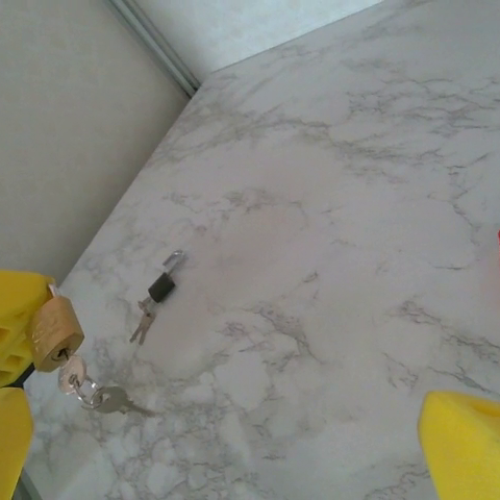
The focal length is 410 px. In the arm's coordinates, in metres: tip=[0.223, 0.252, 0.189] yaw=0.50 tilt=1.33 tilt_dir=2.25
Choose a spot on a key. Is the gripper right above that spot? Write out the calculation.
Key: at (73, 371)
Going straight down, the gripper lands: below the image
Error right in the image ≈ -0.085 m
Error up in the image ≈ 0.047 m
Image right, in the arm's axes = (cos(yaw), sin(yaw)) = (cos(0.50), sin(0.50)) = (0.878, 0.479)
Image up, in the arm's axes = (-sin(yaw), cos(yaw)) = (-0.479, 0.878)
Move = error right × image right + error up × image up = -0.085 × (0.878, 0.479) + 0.047 × (-0.479, 0.878) = (-0.097, 0.001) m
Target = tip + move = (0.223, 0.252) + (-0.097, 0.001) = (0.126, 0.253) m
Length of the move = √((-0.097)² + 0.001²) = 0.097 m
Lined up (within 0.02 m)? 0.097 ≥ 0.02, so no
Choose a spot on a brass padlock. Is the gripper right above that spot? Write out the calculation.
Brass padlock: at (56, 331)
Going straight down, the gripper lands: below the image
Error right in the image ≈ -0.086 m
Error up in the image ≈ 0.061 m
Image right, in the arm's axes = (cos(yaw), sin(yaw)) = (cos(0.50), sin(0.50)) = (0.878, 0.479)
Image up, in the arm's axes = (-sin(yaw), cos(yaw)) = (-0.479, 0.878)
Move = error right × image right + error up × image up = -0.086 × (0.878, 0.479) + 0.061 × (-0.479, 0.878) = (-0.105, 0.012) m
Target = tip + move = (0.223, 0.252) + (-0.105, 0.012) = (0.118, 0.264) m
Length of the move = √((-0.105)² + 0.012²) = 0.106 m
Lined up (within 0.02 m)? 0.106 ≥ 0.02, so no
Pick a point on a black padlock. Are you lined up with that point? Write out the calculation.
Black padlock: at (160, 289)
Going straight down, the gripper lands: below the image
Error right in the image ≈ -0.199 m
Error up in the image ≈ 0.263 m
Image right, in the arm's axes = (cos(yaw), sin(yaw)) = (cos(0.50), sin(0.50)) = (0.878, 0.479)
Image up, in the arm's axes = (-sin(yaw), cos(yaw)) = (-0.479, 0.878)
Move = error right × image right + error up × image up = -0.199 × (0.878, 0.479) + 0.263 × (-0.479, 0.878) = (-0.301, 0.136) m
Target = tip + move = (0.223, 0.252) + (-0.301, 0.136) = (-0.078, 0.388) m
Length of the move = √((-0.301)² + 0.136²) = 0.330 m
Lined up (within 0.02 m)? 0.330 ≥ 0.02, so no
